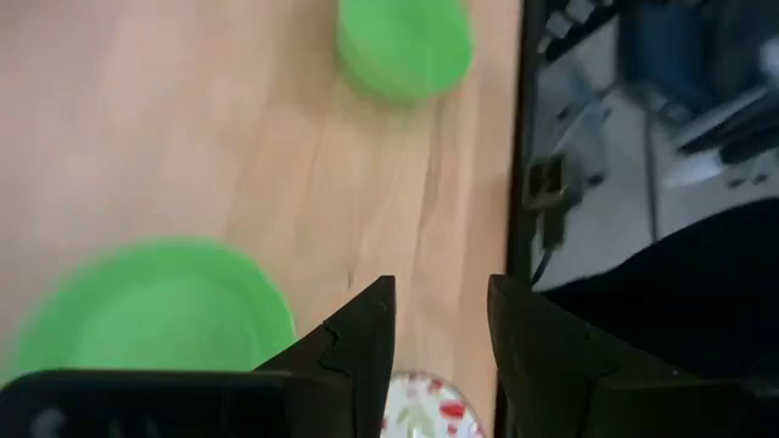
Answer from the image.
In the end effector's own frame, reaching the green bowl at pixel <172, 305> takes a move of one hundred forty-one millimetres to the left, sixty-nine millimetres down and one hundred three millimetres forward.
